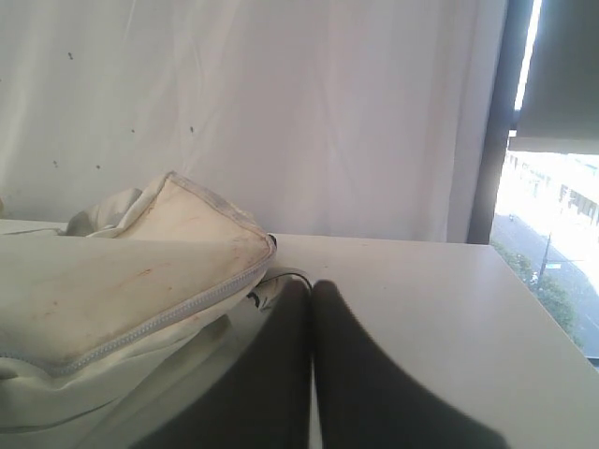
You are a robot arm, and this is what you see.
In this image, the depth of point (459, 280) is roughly 26 inches.
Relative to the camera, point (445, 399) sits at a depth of 17 inches.
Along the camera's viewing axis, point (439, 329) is 21 inches out.
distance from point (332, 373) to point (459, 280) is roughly 25 inches
